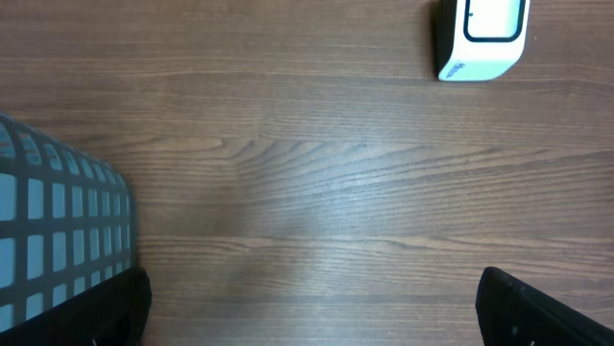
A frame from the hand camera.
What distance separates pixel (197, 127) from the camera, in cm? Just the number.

40.1

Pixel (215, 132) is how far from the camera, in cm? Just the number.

40.2

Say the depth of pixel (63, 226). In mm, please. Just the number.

223

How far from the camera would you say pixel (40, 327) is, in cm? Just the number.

6.1

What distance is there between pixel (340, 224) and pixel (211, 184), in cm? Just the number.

17.1

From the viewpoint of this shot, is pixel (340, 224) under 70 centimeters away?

Yes

